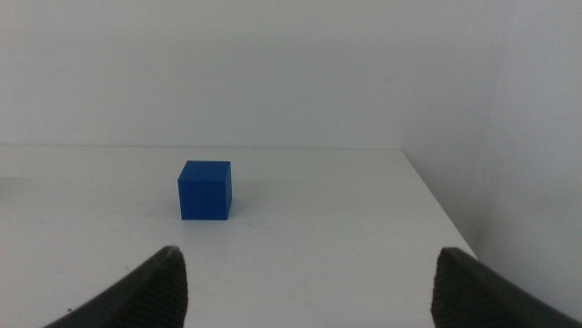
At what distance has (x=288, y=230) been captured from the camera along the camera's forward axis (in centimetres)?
45.4

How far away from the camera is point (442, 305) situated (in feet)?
0.368

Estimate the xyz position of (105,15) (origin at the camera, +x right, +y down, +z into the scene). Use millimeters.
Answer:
(-259, -207, 579)

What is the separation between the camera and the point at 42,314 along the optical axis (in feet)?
1.091

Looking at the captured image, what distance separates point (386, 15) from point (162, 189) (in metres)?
0.394

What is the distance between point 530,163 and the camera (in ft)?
1.824

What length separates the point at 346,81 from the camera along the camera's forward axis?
63.0 centimetres

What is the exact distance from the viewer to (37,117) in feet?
2.095

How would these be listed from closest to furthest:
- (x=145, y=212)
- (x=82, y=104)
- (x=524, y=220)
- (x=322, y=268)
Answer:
(x=322, y=268)
(x=145, y=212)
(x=524, y=220)
(x=82, y=104)

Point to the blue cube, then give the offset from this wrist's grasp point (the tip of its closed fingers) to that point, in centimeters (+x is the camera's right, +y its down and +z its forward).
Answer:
(204, 189), offset (-10.1, -0.2, 32.8)

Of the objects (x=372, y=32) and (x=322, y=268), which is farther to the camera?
(x=372, y=32)

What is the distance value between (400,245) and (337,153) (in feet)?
0.834

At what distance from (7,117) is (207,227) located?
1.364 feet

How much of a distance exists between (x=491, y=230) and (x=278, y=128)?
37.3cm

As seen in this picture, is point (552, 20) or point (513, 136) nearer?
point (552, 20)

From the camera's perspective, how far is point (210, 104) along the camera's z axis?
25.14 inches

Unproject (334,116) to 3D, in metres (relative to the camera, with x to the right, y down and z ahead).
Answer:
(0.068, -0.074, 0.653)

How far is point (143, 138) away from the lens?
0.659m
